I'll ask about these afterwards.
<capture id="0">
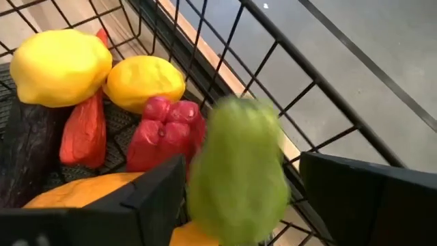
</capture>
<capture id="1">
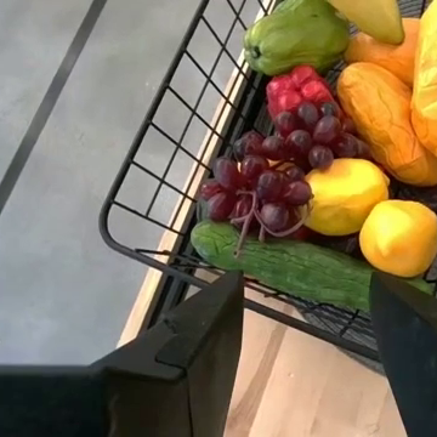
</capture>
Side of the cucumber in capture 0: left.
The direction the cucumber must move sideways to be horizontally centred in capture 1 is left.
